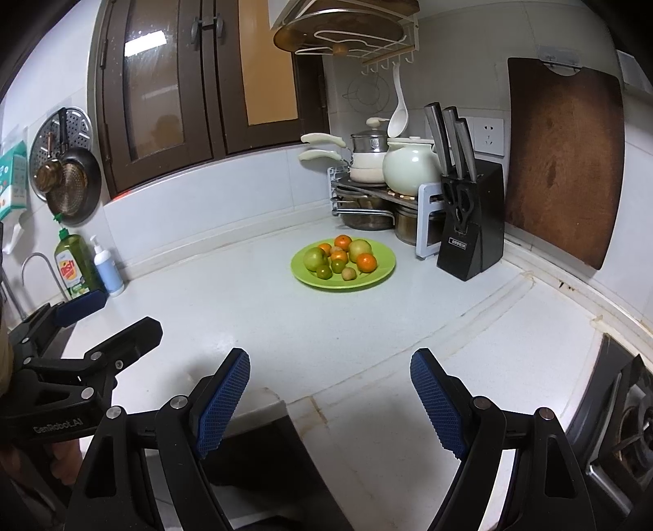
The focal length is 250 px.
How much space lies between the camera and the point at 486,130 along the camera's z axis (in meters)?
0.426

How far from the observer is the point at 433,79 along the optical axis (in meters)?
0.467

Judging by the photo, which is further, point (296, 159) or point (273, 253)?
point (296, 159)

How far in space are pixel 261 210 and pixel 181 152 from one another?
0.324m

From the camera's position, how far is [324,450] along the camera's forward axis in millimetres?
223

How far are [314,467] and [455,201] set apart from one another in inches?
17.87

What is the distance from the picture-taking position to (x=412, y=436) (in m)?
0.223

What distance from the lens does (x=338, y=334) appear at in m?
0.371

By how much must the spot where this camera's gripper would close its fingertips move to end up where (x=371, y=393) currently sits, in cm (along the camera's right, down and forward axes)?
(4.9, 9.8, 15.1)

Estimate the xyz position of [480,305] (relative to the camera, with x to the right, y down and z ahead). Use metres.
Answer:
(0.267, 0.042, 0.388)

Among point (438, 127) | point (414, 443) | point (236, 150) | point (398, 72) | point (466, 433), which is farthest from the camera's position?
point (236, 150)

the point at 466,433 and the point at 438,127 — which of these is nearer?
the point at 466,433

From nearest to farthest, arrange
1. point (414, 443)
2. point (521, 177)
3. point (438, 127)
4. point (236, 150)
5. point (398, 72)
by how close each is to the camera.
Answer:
1. point (414, 443)
2. point (438, 127)
3. point (521, 177)
4. point (398, 72)
5. point (236, 150)

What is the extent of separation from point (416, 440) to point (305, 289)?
33.4 centimetres

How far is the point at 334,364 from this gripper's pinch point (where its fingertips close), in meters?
0.209

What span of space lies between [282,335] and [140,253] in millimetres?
573

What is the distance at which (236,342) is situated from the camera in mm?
373

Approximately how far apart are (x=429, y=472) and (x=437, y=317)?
0.807 feet

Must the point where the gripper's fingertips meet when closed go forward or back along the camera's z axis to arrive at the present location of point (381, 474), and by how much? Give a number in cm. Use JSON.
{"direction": "forward", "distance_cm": 6.3}

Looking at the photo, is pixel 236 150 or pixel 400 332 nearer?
pixel 400 332

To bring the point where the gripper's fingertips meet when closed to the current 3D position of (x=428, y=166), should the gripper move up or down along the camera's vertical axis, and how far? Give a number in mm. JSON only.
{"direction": "up", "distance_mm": 270}

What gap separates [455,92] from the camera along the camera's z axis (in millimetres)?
439

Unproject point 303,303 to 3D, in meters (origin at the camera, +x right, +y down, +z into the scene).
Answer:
(-0.046, 0.040, 0.445)

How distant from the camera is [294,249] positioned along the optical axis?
63.6 cm

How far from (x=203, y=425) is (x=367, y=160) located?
67.0 centimetres

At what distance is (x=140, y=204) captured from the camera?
0.547 m

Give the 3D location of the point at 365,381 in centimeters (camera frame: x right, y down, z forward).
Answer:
(4.4, 12.5, 29.6)
